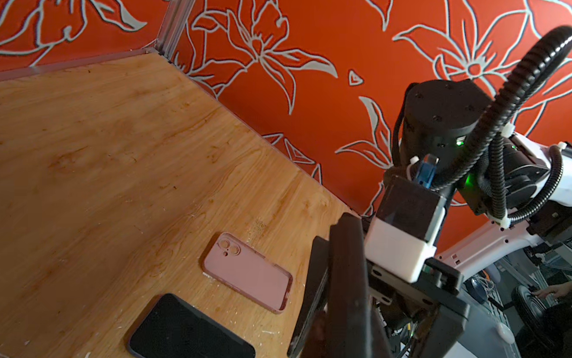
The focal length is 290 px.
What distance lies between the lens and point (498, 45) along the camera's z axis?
0.557 m

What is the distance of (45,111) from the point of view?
1.677 feet

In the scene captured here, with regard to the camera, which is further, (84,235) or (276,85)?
(276,85)

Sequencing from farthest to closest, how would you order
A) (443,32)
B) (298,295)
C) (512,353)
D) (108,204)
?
(512,353)
(443,32)
(298,295)
(108,204)

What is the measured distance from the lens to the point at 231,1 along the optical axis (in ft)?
2.373

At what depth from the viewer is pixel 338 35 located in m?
0.670

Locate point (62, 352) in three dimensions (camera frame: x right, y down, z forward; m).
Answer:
(-0.219, 0.162, 0.351)

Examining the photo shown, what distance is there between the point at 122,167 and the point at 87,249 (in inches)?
5.60

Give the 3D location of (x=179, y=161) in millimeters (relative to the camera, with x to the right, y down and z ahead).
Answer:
(-193, -33, 589)

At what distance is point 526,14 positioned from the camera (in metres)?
0.514

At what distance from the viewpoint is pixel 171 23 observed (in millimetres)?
775

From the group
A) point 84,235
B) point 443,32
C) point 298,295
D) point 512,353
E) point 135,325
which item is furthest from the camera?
point 512,353

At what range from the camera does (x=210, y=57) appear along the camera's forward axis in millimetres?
807

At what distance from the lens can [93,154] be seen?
0.508 metres

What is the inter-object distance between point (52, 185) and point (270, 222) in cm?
32.8

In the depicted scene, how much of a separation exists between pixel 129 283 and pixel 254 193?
0.273 m

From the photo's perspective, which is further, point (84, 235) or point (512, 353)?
point (512, 353)

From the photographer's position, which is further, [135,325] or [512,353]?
[512,353]

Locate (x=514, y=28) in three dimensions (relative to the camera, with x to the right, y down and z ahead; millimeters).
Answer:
(489, -303, 532)

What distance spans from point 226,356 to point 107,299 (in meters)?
0.157

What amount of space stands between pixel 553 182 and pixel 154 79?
0.746 meters

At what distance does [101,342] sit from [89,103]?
1.227 ft

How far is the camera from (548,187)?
0.268m
